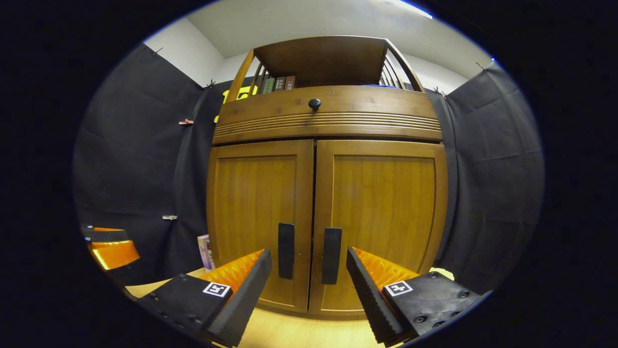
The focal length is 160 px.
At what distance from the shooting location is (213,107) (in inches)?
34.22

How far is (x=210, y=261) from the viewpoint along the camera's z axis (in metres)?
0.458

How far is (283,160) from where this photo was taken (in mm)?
314

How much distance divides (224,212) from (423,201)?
0.429m

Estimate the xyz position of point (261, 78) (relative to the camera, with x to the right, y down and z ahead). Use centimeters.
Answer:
(-21.9, -50.5, 59.2)

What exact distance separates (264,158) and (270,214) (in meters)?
0.133

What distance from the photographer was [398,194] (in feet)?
0.842

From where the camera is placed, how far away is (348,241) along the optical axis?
0.268 metres

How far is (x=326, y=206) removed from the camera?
0.283m

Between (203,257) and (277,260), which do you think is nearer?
(277,260)

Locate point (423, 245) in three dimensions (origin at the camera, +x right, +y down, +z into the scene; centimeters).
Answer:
(23.1, 16.0, 22.9)

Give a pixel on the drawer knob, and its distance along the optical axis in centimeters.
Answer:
[313,103], 29.7 centimeters

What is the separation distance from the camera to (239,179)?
0.330 metres

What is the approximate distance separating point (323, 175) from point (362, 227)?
0.431 feet

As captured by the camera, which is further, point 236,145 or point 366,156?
point 236,145

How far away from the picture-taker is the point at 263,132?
1.078ft

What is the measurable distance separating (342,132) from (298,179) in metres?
0.135

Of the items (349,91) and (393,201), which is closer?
(393,201)
